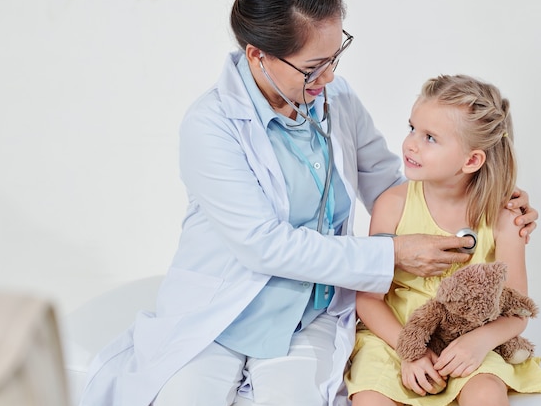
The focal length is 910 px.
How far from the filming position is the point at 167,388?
187 cm

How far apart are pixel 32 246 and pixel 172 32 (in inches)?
42.9

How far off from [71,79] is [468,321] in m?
2.51

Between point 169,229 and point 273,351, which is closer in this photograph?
point 273,351

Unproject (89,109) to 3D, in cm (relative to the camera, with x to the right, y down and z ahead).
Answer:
(-76, -39, 381)

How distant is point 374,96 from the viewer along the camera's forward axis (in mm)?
3487

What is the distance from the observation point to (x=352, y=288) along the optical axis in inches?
75.7

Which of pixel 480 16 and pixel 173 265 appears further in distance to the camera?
pixel 480 16

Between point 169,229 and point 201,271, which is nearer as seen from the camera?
point 201,271

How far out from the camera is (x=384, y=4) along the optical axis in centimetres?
349

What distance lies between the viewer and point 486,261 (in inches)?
78.5

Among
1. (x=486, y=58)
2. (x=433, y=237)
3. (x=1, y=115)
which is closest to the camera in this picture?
(x=433, y=237)

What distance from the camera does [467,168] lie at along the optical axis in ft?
6.37

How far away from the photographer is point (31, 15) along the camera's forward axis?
162 inches

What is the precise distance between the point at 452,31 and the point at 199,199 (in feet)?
5.80

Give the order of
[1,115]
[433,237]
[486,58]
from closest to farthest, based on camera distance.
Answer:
[433,237]
[486,58]
[1,115]

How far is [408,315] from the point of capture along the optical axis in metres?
2.02

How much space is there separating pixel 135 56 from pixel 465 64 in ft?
4.57

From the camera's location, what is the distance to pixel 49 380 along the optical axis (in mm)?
648

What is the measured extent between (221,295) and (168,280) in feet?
0.56

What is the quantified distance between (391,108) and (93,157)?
1.21m

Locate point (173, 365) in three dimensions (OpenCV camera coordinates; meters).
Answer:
(-0.20, 0.34, 1.90)

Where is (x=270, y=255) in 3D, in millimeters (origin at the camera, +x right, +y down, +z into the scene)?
(0, 108, 1880)
